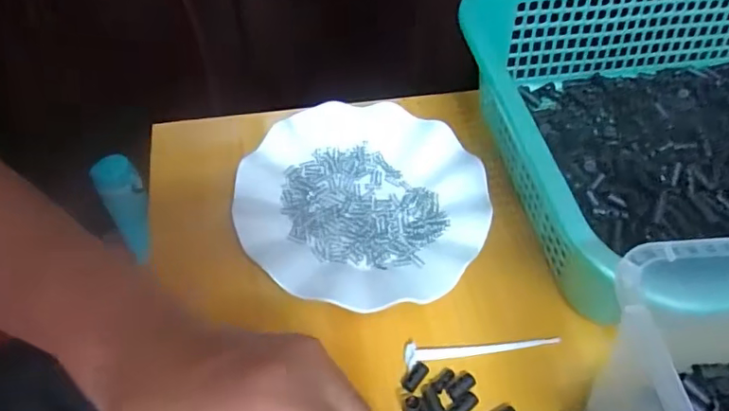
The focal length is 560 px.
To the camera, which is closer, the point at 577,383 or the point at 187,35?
the point at 577,383

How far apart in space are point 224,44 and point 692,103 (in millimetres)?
663

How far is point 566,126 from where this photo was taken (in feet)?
1.53

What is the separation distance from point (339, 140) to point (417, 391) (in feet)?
0.69

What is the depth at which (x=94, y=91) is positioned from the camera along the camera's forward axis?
36.68 inches

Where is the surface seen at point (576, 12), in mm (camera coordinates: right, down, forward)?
(180, -164, 475)

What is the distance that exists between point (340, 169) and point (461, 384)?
18.9 centimetres

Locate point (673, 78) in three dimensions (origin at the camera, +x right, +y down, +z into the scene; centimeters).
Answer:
(28.7, -11.8, 51.6)

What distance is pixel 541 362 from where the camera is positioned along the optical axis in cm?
35.7

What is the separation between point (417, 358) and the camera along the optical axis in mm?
354

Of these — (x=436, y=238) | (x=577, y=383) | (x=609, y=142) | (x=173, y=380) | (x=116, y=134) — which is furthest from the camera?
(x=116, y=134)

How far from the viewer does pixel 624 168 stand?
1.381 ft

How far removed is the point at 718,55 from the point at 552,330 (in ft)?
1.14

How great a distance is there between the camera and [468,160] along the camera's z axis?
17.01 inches

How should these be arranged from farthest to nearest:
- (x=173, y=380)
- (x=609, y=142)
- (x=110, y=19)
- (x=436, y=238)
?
(x=110, y=19)
(x=609, y=142)
(x=436, y=238)
(x=173, y=380)

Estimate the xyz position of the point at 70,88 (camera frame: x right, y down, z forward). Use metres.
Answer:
(-0.485, -0.193, 0.919)

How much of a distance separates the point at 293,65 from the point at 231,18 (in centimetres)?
12.6

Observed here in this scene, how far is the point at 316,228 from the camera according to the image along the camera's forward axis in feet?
1.35

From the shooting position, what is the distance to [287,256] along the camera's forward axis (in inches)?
15.14

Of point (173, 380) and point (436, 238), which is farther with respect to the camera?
point (436, 238)

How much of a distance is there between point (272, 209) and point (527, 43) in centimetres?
26.6

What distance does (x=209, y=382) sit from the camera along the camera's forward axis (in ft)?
0.67

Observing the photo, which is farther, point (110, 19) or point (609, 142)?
point (110, 19)
